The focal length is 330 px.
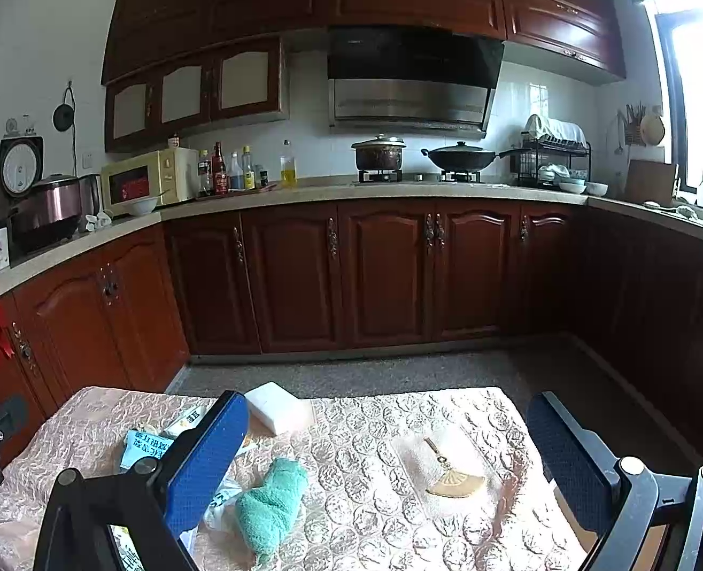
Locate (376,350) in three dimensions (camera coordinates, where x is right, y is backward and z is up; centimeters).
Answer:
(10.4, -140.3, -28.1)

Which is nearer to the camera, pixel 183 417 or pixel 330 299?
pixel 183 417

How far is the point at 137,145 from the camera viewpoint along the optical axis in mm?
1439

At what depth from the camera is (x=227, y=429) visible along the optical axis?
3.61 inches

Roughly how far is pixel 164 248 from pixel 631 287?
1882mm

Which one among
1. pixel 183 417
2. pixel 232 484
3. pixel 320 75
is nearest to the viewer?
pixel 232 484

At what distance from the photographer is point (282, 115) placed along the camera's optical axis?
1414 mm

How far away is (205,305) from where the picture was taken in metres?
1.321

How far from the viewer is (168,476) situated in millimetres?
63

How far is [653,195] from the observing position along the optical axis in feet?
3.688

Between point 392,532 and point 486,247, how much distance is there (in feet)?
4.042

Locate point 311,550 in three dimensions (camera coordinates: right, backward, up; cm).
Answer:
(-4.2, -22.0, -22.9)

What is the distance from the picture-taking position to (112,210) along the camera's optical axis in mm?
1220

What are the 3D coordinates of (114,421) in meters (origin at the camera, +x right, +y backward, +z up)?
(-0.330, -0.339, -0.177)

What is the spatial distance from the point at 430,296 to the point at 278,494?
115.8 cm

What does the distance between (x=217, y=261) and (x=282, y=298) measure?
303 mm

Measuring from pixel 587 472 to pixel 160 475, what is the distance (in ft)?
0.358

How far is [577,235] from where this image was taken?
1.244m

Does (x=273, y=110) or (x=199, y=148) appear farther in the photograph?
(x=199, y=148)

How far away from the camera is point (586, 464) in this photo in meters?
0.060

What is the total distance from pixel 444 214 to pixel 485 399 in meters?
0.945

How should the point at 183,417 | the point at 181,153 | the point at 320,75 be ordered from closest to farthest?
the point at 183,417, the point at 181,153, the point at 320,75

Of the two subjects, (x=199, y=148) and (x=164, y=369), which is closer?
(x=164, y=369)
